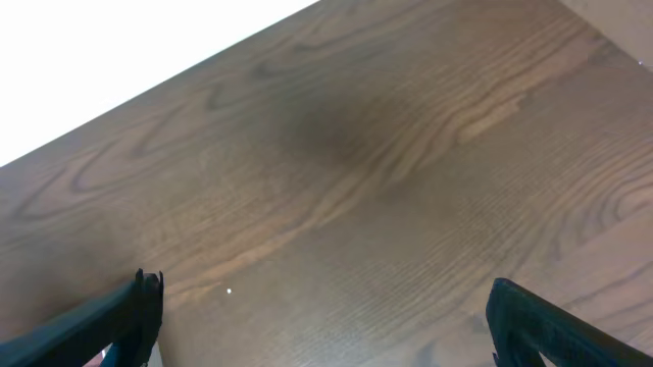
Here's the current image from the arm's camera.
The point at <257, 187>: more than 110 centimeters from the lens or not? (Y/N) N.
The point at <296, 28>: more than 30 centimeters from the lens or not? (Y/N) Y.
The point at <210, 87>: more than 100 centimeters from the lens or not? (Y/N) N.
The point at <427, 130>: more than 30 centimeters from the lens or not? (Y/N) Y.
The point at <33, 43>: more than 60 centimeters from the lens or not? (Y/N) N.
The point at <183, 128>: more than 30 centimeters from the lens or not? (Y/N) Y.
